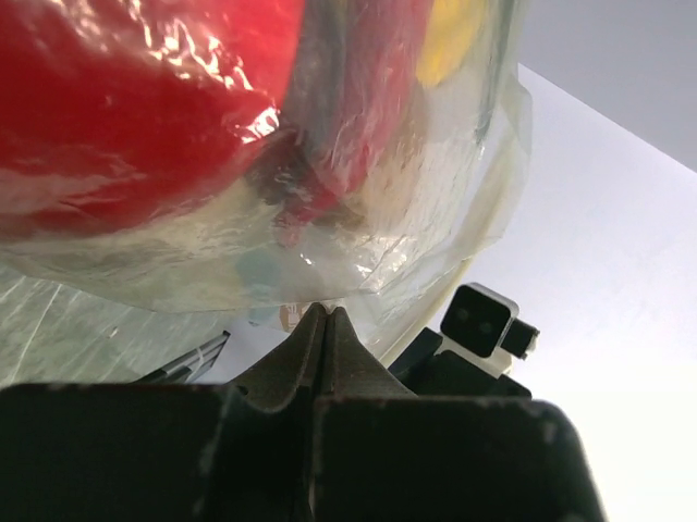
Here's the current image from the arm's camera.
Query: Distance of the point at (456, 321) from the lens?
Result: 31 cm
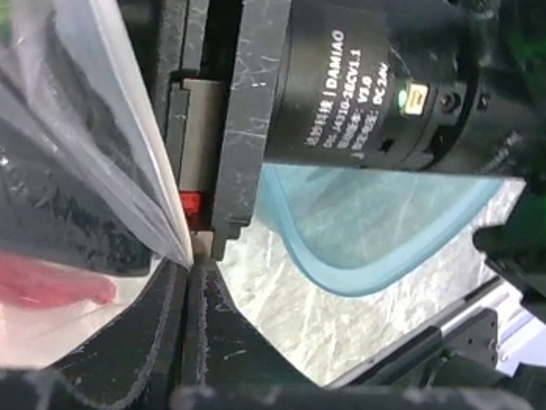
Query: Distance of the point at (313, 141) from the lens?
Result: 16 cm
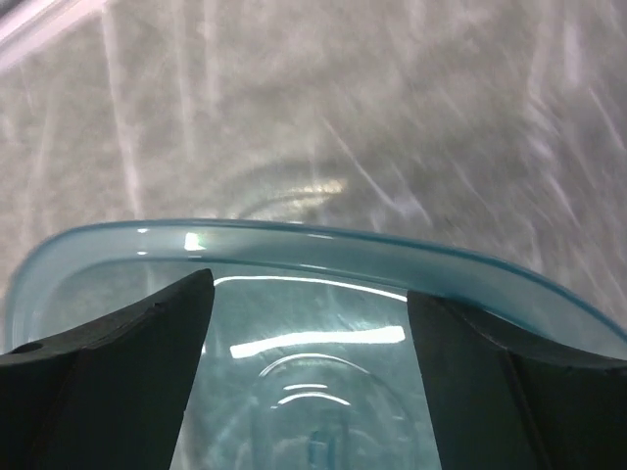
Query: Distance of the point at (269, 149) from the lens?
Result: 19 cm
